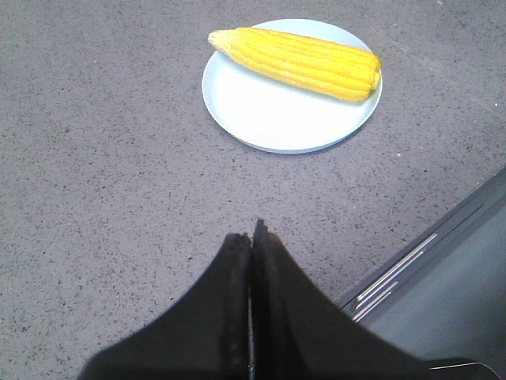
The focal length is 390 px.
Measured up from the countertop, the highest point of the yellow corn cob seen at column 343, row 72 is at 5.0 cm.
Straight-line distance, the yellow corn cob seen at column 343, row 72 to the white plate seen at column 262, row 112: 8.8 cm.
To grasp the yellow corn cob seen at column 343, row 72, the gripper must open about 4.8 cm.
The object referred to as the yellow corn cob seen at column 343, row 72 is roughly 18.4 cm long.
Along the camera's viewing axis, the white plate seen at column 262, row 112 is 40.0 cm out.
